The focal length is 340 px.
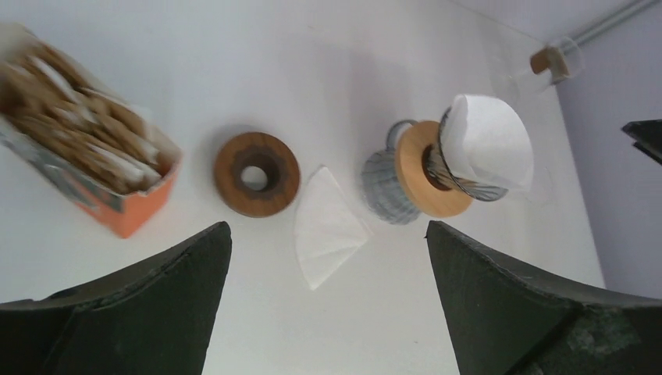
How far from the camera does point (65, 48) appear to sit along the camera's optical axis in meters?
0.34

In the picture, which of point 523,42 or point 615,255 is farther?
point 523,42

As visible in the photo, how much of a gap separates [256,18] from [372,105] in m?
0.21

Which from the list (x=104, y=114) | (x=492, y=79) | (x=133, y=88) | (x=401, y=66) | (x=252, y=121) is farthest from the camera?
(x=492, y=79)

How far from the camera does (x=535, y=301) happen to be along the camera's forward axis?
2.79 inches

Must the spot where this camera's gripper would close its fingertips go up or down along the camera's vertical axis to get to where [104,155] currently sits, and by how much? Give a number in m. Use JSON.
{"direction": "up", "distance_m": 0.041}

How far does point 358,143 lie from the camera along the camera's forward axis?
19.27 inches

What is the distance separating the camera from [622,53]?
74.0 cm

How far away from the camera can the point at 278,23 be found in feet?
1.57

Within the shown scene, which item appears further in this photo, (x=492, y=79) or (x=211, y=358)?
(x=492, y=79)

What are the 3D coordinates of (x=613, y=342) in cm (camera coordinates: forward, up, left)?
(5.3, -2.4, -4.4)

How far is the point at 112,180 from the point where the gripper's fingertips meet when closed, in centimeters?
17.7

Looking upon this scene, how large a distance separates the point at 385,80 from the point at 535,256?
0.43 m

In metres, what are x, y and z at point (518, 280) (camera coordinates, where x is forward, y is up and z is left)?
(0.082, -0.022, -0.046)

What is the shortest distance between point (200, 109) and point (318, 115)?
0.510ft

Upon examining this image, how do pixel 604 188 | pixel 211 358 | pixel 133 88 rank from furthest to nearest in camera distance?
pixel 604 188 → pixel 133 88 → pixel 211 358

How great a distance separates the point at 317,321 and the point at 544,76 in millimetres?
589

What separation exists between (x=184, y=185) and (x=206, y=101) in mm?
107

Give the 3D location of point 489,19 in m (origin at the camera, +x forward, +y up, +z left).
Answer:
(0.752, 0.383, -0.355)

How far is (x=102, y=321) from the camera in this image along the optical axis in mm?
66

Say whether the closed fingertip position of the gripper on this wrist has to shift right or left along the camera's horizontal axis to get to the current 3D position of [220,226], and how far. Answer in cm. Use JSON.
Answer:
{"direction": "left", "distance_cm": 4.5}

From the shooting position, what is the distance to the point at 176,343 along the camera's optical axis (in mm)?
96

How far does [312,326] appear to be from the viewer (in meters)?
0.39

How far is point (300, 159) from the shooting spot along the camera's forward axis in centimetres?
43.8

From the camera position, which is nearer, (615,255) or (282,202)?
(282,202)

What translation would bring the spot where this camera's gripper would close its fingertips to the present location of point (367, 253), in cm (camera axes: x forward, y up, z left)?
(30.0, -6.9, -4.8)

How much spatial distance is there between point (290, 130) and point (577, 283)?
0.39 m
